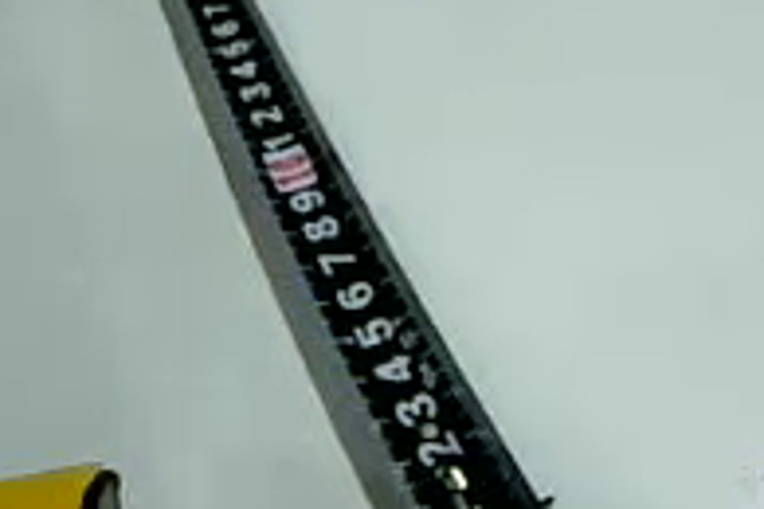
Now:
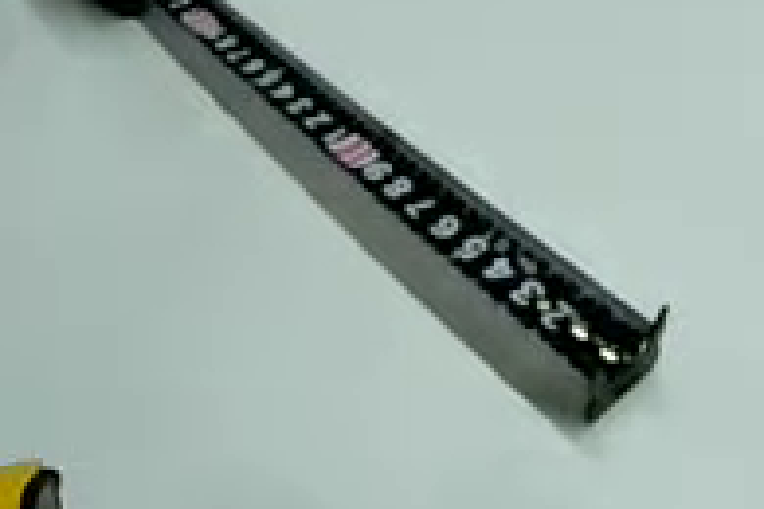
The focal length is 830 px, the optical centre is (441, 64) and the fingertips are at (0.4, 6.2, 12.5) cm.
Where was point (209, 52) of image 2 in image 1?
[186, 2]
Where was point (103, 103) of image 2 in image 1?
[79, 34]
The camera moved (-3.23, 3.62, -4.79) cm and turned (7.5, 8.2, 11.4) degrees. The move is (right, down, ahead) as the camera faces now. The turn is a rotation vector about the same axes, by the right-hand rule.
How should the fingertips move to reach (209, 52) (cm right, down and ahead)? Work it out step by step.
Match in image 1: (186, 2)
Lens distortion: small
Without the rotation = (186, 2) rotated by (-7.5, -8.2, -11.4) degrees = (52, 177)
Disparity in x = 52 - 209 = -157 px
Pixels from centre = 52 - 441 = -389 px
Depth = (focal length * move right - pixels from centre * move ahead) / disparity = (830 * (-3.23) - (-389) * (-4.79)) / (-157) = (-2680.9 - 1863.31) / (-157) = -4544.21 / (-157) = 28.9 cm
Right of the camera ~ -8.3 cm
Down from the camera ~ -0.4 cm
From the fingertips = (right, down, depth) - fingertips = (-8.3, -0.4, 28.9) - (0.4, 6.2, 12.5) = (-8.7, -6.6, 16.4) cm
Between the fingers? no
